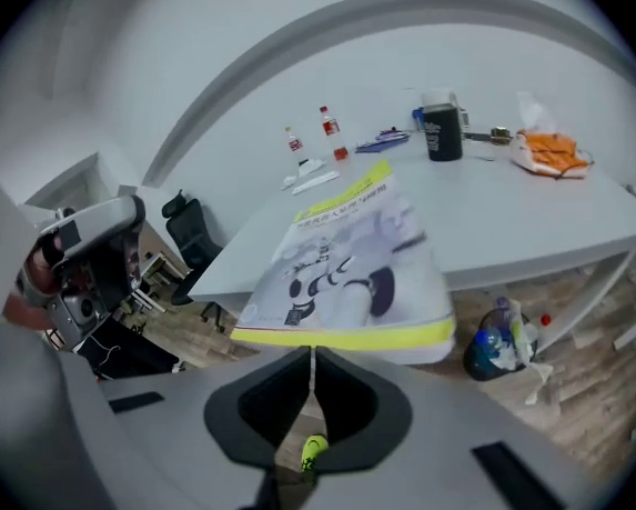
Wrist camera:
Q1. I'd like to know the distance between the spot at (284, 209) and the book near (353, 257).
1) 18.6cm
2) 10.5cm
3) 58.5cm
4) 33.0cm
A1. 4

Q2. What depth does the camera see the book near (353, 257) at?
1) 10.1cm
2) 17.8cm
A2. 2

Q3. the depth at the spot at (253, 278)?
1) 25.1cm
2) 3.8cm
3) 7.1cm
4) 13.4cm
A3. 1

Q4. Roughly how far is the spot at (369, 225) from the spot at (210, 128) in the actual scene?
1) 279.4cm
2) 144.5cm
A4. 2

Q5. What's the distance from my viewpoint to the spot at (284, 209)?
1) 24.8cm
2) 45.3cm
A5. 2

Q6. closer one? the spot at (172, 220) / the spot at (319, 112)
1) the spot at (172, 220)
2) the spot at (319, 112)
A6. 2

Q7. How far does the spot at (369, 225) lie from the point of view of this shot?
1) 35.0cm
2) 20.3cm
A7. 2

